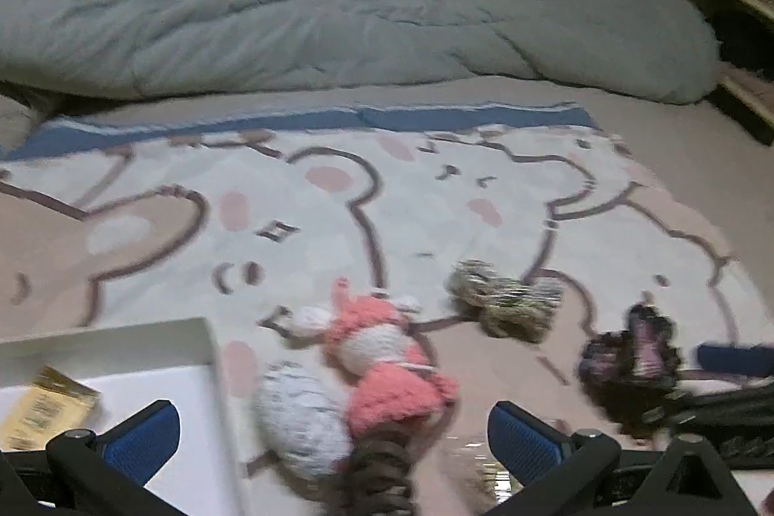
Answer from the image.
Moving a pointer rightward across the image, is the yellow pack reached after the pink knitted doll?
[a] no
[b] yes
a
Project the centers of the pink knitted doll and the yellow pack onto the image's horizontal axis. Which end of the resulting interval, left or right, comes from the pink knitted doll?
[a] right
[b] left
a
Dragging the white box near (34, 340) to the right in the image: toward the centre or away from the centre?
[a] toward the centre
[b] away from the centre
a
